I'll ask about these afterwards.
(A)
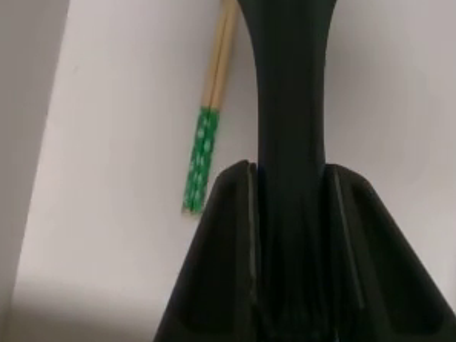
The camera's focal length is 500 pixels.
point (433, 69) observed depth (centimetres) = 33.8
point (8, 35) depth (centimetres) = 32.0
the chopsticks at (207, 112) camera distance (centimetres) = 35.4
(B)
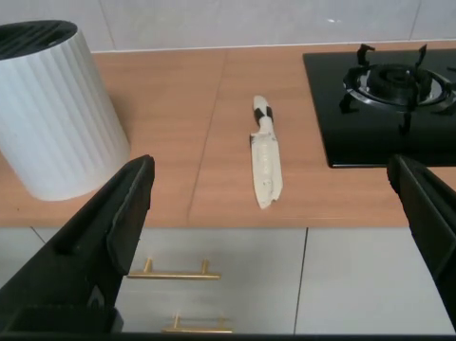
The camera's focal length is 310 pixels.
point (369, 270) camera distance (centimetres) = 44.0
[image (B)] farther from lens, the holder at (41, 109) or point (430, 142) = point (430, 142)
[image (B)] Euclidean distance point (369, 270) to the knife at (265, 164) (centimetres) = 22.1
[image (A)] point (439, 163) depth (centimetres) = 33.5
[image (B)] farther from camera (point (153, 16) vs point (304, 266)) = point (153, 16)
